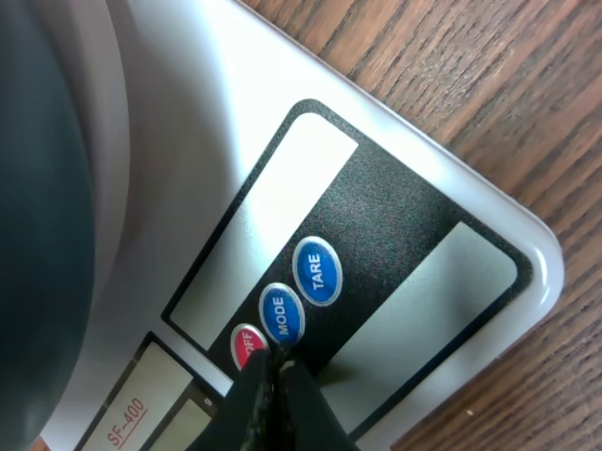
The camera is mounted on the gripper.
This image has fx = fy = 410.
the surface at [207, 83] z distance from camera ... 8.9 cm.
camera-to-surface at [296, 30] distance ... 10.2 cm.
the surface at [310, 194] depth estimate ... 8.5 cm.
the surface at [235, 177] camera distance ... 9.0 cm.
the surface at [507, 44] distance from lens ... 8.5 cm.
